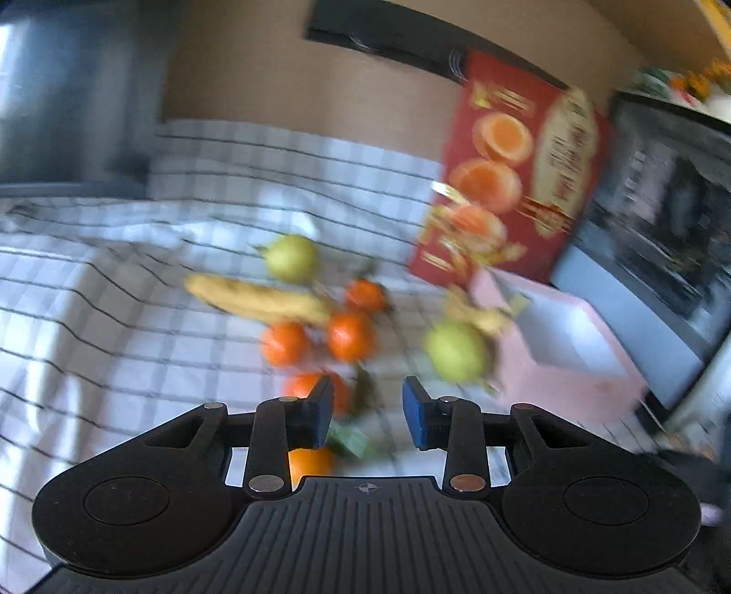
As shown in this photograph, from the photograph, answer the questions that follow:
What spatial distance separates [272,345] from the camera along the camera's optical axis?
27.1cm

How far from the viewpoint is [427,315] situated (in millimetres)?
425

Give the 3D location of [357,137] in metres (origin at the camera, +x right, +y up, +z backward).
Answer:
(-0.014, 0.235, -0.455)

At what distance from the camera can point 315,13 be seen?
326 millimetres

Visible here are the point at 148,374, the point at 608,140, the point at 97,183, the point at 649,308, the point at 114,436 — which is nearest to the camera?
the point at 114,436

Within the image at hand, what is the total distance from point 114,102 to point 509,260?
1.813 feet

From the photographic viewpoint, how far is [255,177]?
1.351 ft

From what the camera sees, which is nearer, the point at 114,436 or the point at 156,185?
the point at 114,436

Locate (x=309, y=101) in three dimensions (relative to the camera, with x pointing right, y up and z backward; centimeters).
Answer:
(-8.0, 27.7, -41.3)

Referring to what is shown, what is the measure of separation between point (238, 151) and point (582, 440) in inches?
19.60

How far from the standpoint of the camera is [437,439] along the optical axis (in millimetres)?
100

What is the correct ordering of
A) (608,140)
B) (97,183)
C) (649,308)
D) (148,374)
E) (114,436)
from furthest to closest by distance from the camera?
(608,140) > (649,308) > (97,183) > (148,374) > (114,436)

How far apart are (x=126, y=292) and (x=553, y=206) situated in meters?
0.556

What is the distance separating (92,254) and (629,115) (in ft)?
2.470

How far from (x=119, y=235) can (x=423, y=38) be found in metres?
0.490

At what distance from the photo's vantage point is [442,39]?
1.208 feet

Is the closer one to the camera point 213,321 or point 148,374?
point 148,374

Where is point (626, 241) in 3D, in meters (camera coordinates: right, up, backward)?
(0.441, 0.102, -0.453)

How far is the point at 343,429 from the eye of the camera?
0.256 metres

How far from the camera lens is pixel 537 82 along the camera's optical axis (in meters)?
0.362

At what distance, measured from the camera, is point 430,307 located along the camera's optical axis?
444 millimetres

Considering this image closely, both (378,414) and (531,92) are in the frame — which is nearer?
(378,414)

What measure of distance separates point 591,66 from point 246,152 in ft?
1.993
